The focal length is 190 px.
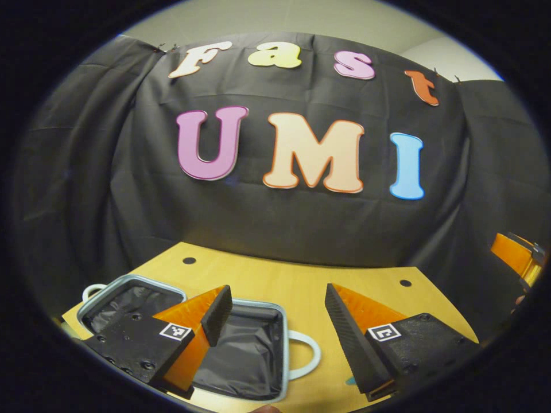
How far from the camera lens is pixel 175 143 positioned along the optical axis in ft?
1.98

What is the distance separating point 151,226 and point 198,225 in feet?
0.93

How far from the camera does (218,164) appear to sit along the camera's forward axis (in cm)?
59.7

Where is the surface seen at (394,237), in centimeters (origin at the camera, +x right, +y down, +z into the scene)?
(45.6, 13.5, 59.4)

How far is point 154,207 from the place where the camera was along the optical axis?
70.7 centimetres

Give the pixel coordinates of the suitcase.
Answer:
[244, 353]

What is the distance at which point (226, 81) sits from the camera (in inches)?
20.52

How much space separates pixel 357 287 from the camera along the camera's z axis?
19.81 inches

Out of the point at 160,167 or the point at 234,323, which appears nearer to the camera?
the point at 234,323

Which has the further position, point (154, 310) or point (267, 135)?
point (267, 135)

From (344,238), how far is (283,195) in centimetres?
27.9

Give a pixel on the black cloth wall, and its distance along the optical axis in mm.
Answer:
(287, 223), 632 mm

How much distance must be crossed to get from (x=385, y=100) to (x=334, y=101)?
218 mm

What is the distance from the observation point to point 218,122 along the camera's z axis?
0.56 m

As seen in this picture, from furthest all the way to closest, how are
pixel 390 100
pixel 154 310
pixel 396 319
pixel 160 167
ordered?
pixel 160 167
pixel 390 100
pixel 154 310
pixel 396 319

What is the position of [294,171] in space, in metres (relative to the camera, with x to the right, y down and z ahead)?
(0.059, -0.127, 0.577)

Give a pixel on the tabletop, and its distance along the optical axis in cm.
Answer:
(281,281), 54.1 cm

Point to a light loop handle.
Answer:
(307, 355)

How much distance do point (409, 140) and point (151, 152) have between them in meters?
1.03

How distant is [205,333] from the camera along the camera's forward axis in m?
0.07

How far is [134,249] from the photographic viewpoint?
28.41 inches
